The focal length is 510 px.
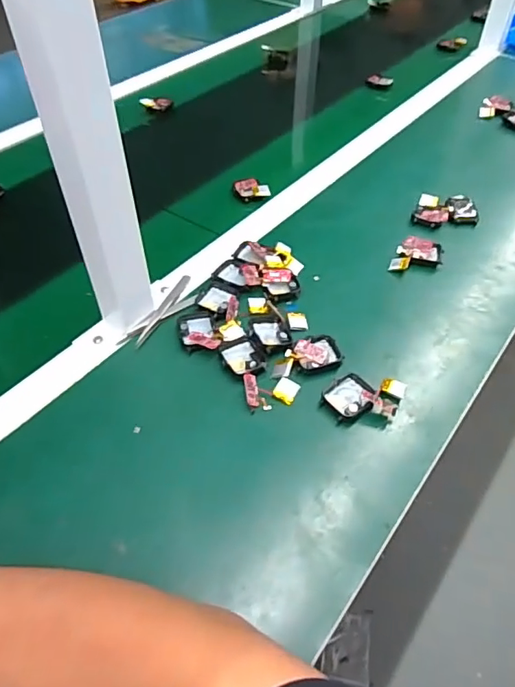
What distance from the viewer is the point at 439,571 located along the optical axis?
1.003 meters

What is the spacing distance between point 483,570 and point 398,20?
2.221 metres

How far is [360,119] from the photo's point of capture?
2.948 ft

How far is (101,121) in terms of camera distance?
364 millimetres

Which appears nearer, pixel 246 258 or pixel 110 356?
pixel 110 356

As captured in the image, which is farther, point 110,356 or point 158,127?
point 158,127

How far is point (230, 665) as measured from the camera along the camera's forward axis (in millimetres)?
254

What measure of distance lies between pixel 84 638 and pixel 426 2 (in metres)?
2.652

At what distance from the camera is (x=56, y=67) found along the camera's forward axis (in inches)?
12.79

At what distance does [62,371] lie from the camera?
1.561 feet

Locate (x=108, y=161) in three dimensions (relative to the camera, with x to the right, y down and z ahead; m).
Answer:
(-0.113, -0.138, 0.384)

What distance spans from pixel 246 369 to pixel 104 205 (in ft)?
0.607

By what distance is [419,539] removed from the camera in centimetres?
100.9

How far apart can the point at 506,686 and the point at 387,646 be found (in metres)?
0.309

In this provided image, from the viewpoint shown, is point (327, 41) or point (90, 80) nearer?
point (90, 80)

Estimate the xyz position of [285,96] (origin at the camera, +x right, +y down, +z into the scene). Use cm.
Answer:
(8.3, -71.8, 147.4)

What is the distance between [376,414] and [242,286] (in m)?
0.195

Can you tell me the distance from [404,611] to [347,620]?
109 mm

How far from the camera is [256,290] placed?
53.9 centimetres

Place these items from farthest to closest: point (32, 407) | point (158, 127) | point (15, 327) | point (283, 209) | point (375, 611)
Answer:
point (375, 611) → point (158, 127) → point (283, 209) → point (15, 327) → point (32, 407)

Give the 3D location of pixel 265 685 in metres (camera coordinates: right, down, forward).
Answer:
(0.004, 0.164, 0.244)

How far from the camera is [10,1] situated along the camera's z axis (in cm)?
30.8

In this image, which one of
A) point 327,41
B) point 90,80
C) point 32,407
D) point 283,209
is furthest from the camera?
point 327,41
